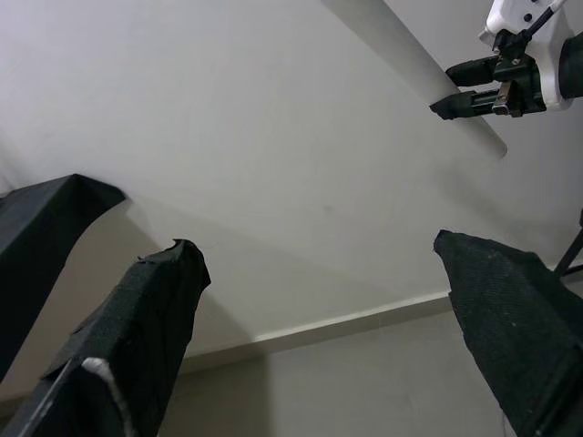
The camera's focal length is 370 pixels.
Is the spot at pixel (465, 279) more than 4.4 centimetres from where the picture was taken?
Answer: Yes.
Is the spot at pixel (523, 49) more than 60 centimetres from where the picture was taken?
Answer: No.
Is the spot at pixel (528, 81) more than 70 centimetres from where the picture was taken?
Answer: No.
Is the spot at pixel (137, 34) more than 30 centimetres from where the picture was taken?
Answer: Yes.
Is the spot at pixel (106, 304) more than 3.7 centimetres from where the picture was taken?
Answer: Yes.
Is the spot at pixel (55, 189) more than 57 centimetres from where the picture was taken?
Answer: Yes.
